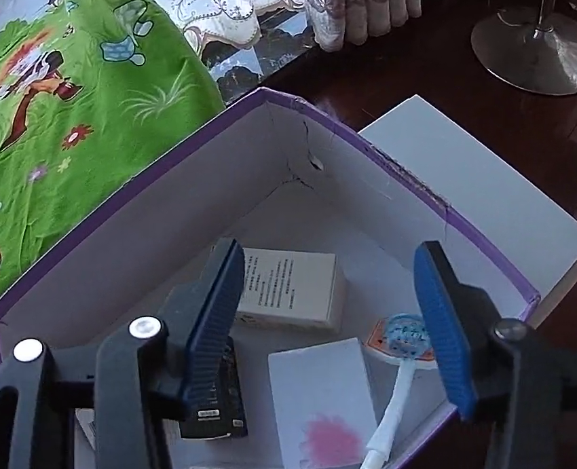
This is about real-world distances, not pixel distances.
The Euclidean distance from the point at (x=377, y=244) to the point at (x=321, y=435) measures 16.1 cm.
The camera sees the point at (x=387, y=13) at a depth of 98.1 cm.
From the camera, the point at (x=413, y=11) is more distant than the point at (x=104, y=104) by 68.1 cm.
From the viewpoint of this photo, the point at (x=148, y=355) is 7.7 cm away.
The segment joining the point at (x=413, y=11) and the point at (x=104, y=104) has a length of 100.2 cm.
As for the point at (x=265, y=431) and the point at (x=377, y=244), the farther away is the point at (x=377, y=244).
